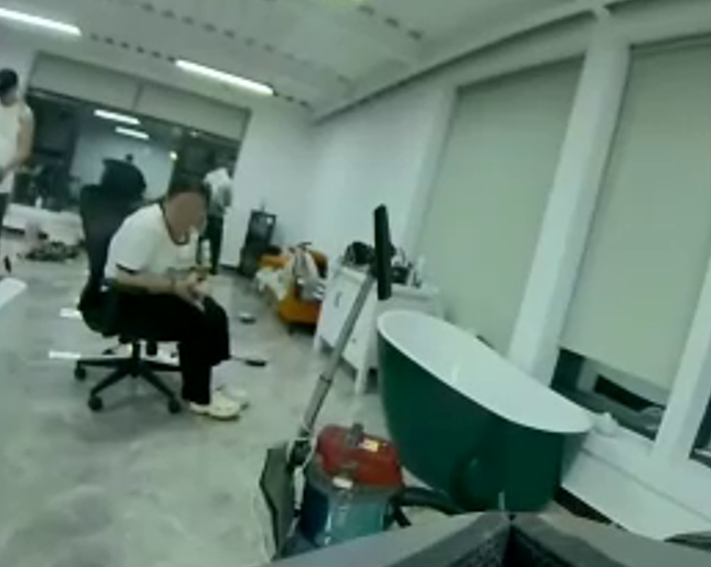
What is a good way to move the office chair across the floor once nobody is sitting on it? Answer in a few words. Roll it by its backrest
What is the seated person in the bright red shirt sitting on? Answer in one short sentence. The seated person's shirt is white, not red, and they are sitting on a black office chair.
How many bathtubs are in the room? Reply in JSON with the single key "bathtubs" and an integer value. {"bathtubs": 1}
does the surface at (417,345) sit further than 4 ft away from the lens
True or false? true
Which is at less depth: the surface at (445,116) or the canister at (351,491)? the canister at (351,491)
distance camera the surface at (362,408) 9 ft
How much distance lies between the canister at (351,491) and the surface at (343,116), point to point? 17 ft
